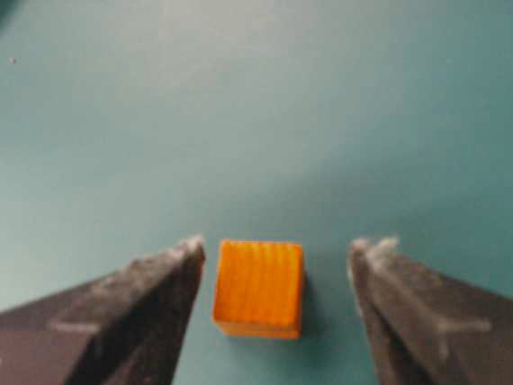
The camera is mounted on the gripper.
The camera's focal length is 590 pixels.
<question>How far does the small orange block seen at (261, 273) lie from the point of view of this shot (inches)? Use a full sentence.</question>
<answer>In camera coordinates, the small orange block seen at (261, 273) has a depth of 5.6 inches.</answer>
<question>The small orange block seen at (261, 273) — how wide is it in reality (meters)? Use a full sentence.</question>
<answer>To grasp the small orange block seen at (261, 273), the gripper must open about 0.021 meters.</answer>
